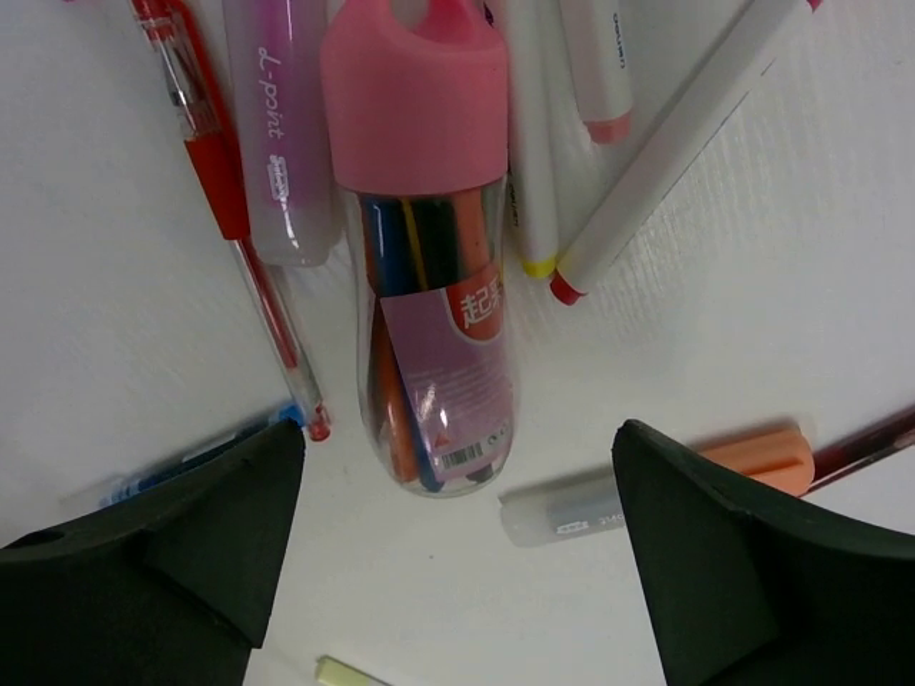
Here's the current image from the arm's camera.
What's the along-axis gap between the gripper tips and the pink cap @ [415, 96]? approximately 0.033m
Measure the sideways offset of the pink cap @ [415, 96] from the jaws. 0.008m to the left
